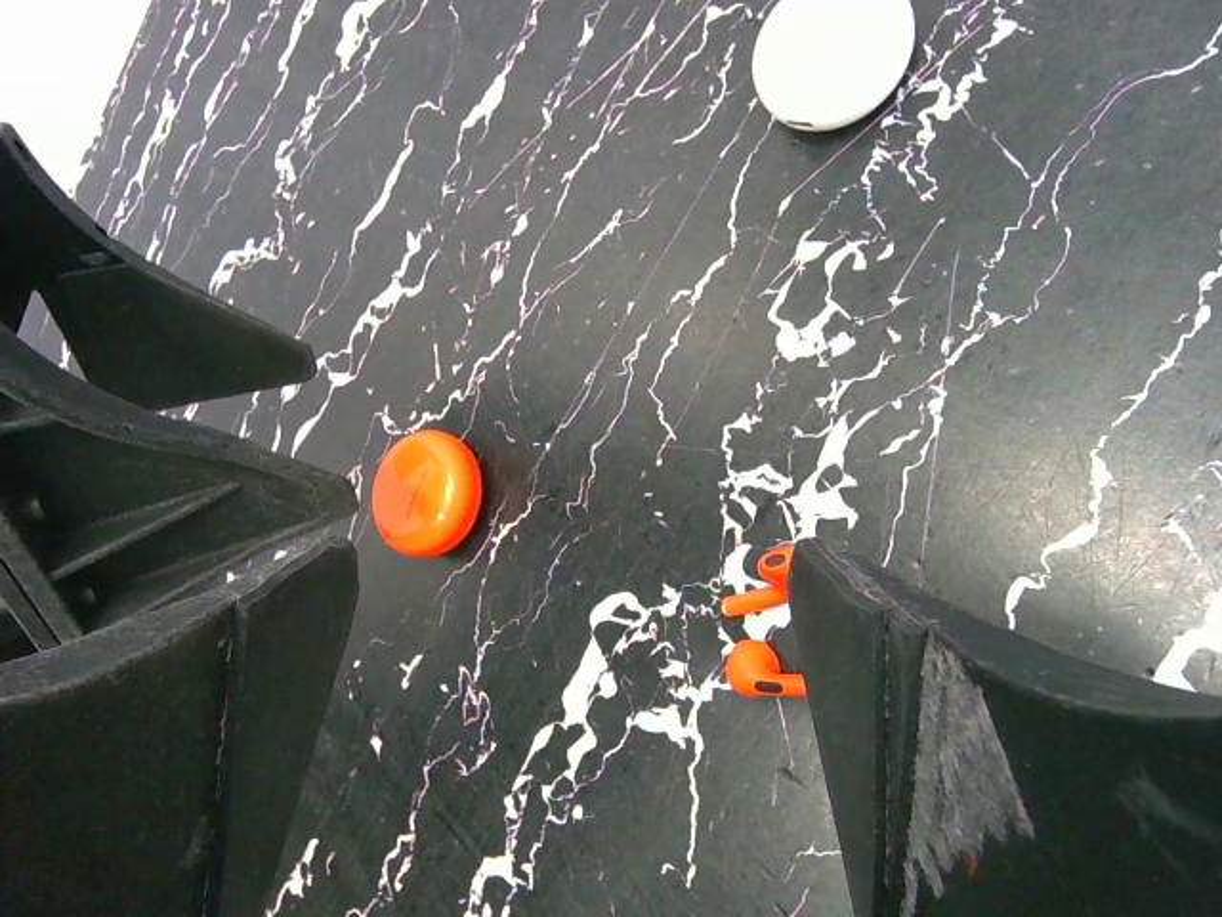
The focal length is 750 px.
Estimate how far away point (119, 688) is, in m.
0.074
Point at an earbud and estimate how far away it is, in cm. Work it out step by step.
Pixel: (753, 663)
Edges: (765, 642), (765, 696)
Size in pixels = 696 - 642 = 54 px
Real size ≈ 1.6 cm
Depth = focal length · real size / size in pixels = 750 · 1.6 / 54 = 22.2 cm
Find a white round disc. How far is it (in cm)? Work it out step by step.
Pixel: (829, 62)
Edges: (753, 65), (905, 65)
Size in pixels = 905 - 753 = 152 px
Real size ≈ 4.7 cm
Depth = focal length · real size / size in pixels = 750 · 4.7 / 152 = 23.2 cm
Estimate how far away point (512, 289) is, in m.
0.304
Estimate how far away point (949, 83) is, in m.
0.225
